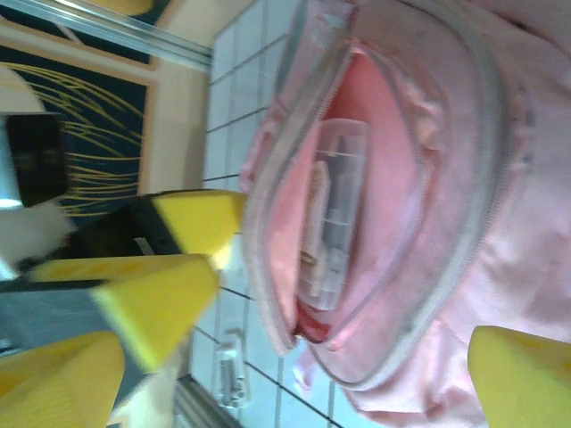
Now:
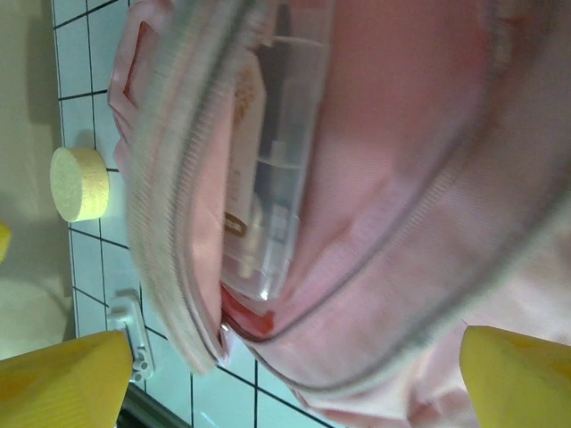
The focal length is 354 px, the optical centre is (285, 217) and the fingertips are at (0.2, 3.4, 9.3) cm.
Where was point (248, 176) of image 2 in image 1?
[318, 229]
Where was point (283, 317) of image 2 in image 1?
[335, 324]
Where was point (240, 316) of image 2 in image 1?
[309, 328]
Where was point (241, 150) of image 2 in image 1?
[314, 213]
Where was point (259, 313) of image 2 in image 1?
[321, 323]
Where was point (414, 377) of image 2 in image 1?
[426, 376]
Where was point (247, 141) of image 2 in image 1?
[318, 208]
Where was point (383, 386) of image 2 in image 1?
[400, 377]
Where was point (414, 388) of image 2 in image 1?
[427, 386]
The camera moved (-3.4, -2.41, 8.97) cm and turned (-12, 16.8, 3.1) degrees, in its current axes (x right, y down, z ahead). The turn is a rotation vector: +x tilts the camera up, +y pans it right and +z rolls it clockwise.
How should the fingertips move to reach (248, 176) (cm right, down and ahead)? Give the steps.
Same point in image 1: (318, 229)
Lens distortion: small
With the camera's turn undone = (318, 229) rotated by (12, -16.8, -3.1) degrees = (211, 154)
Disparity in x = 211 - 248 = -37 px
Pixels from centre = 211 - 285 = -74 px
Depth = (focal length * move right - pixels from centre * move ahead) / disparity = (354 * (-3.4) - (-74) * 8.97) / (-37) = (-1203.6 - (-663.78)) / (-37) = -539.82 / (-37) = 14.6 cm
Right of the camera = (x - centre x) * depth / focal length = (248 - 285) * 14.6 / 354 = -1.5 cm
Down from the camera = (y - centre y) * depth / focal length = (176 - 217) * 14.6 / 354 = -1.7 cm
Offset = (right, down, depth) - fingertips = (-1.5, -1.7, 14.6) - (0.2, 3.4, 9.3) = (-1.7, -5.1, 5.3) cm
Between the fingers? no
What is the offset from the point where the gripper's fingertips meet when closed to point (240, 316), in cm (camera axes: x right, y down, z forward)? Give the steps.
Same point in image 1: (309, 328)
Lens distortion: small
With the camera's turn undone = (309, 328) rotated by (12, -16.8, -3.1) degrees = (209, 253)
Disparity in y = 253 - 316 = -63 px
Pixels from centre = 253 - 217 = 36 px
Depth = (focal length * move down - pixels from centre * move ahead) / disparity = (354 * (-2.41) - 36 * 8.97) / (-63) = (-853.14 - 322.92) / (-63) = -1176.06 / (-63) = 18.7 cm
Right of the camera = (x - centre x) * depth / focal length = (240 - 285) * 18.7 / 354 = -2.4 cm
Down from the camera = (y - centre y) * depth / focal length = (316 - 217) * 18.7 / 354 = 5.2 cm
Offset = (right, down, depth) - fingertips = (-2.4, 5.2, 18.7) - (0.2, 3.4, 9.3) = (-2.6, 1.8, 9.4) cm
Between the fingers? no
